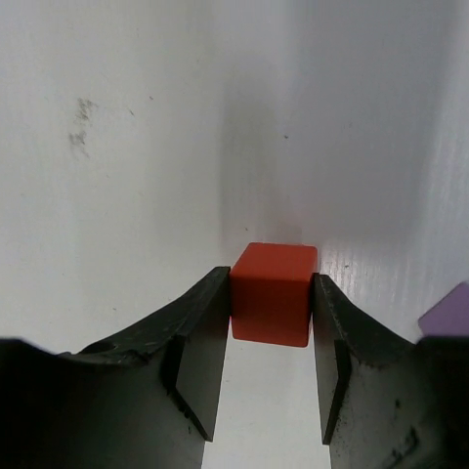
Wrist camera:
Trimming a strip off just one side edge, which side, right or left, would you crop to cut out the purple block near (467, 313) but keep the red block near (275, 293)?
right

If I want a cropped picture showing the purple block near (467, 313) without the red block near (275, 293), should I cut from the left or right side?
left

